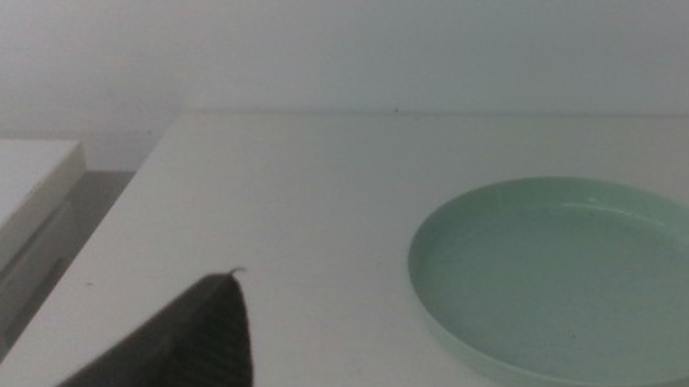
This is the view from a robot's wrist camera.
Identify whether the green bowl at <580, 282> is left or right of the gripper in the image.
Right
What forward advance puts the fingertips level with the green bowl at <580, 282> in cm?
Around 27.9 centimetres
